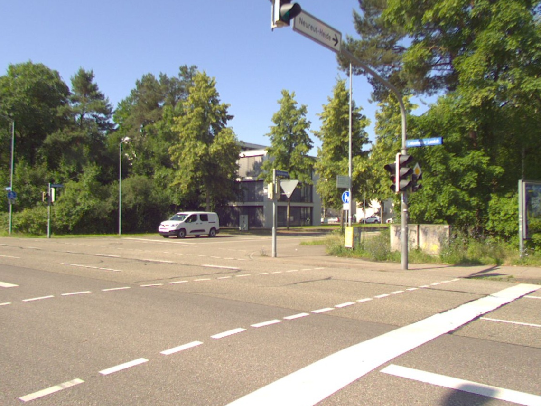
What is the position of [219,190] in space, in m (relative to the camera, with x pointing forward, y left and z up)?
(40.81, 4.47, 1.04)

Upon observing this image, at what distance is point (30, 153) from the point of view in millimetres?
44152

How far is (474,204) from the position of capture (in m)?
18.8

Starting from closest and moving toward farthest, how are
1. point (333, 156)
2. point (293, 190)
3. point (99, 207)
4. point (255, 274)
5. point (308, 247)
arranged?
point (255, 274) → point (293, 190) → point (308, 247) → point (333, 156) → point (99, 207)

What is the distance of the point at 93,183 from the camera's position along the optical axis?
123 feet

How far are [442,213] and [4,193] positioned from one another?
110 feet

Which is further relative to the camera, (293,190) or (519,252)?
(293,190)

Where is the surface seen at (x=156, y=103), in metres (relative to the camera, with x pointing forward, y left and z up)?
(50.31, 12.31, 10.35)

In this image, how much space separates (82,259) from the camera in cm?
1631

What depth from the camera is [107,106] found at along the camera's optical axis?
45.2 m

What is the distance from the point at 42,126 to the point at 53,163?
6915 mm

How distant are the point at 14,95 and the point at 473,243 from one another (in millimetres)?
39564

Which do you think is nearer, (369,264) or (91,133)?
(369,264)

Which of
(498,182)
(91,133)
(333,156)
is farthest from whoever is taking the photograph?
(91,133)

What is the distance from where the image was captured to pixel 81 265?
13757 millimetres

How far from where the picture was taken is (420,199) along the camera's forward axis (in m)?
20.5

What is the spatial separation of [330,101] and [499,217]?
1592cm

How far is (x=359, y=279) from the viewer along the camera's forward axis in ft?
37.5

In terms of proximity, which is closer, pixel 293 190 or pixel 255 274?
pixel 255 274

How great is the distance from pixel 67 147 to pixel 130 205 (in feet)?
50.8

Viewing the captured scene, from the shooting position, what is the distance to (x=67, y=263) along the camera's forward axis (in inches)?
562

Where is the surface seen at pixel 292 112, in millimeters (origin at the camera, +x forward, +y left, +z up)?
(46607, -2066, 8641)

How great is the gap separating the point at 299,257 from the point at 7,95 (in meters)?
34.5
